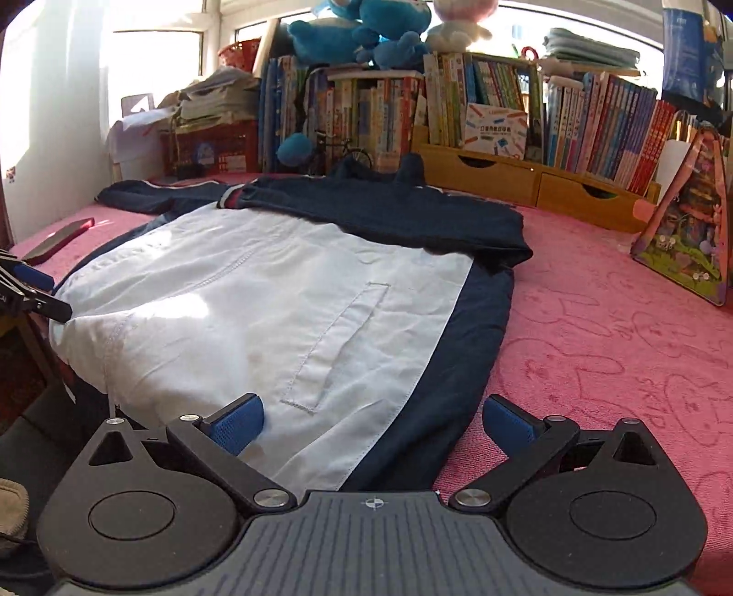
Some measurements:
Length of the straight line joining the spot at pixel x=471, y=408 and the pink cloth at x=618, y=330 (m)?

About 0.187 metres.

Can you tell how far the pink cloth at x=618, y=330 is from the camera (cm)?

About 24.9 centimetres.

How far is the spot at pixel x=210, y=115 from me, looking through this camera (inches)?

About 25.1 inches.

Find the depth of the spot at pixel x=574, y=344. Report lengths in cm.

About 23.0 centimetres.

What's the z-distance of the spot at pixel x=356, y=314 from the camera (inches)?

About 8.9 inches.

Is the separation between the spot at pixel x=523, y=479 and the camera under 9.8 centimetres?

Yes.

